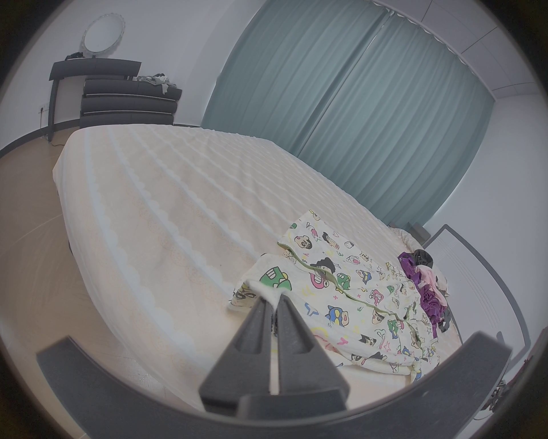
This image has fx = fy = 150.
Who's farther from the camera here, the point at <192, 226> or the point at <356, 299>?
It's the point at <356, 299>.
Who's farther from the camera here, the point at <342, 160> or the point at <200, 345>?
It's the point at <342, 160>.
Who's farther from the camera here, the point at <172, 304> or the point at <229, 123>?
It's the point at <229, 123>.
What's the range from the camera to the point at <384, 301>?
Roughly 11 inches from the viewpoint.
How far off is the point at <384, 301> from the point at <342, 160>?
Looks like 59 inches.
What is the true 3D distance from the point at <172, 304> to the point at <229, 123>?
Around 86 inches, point to point.
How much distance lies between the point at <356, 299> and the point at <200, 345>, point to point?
Close to 10 inches.
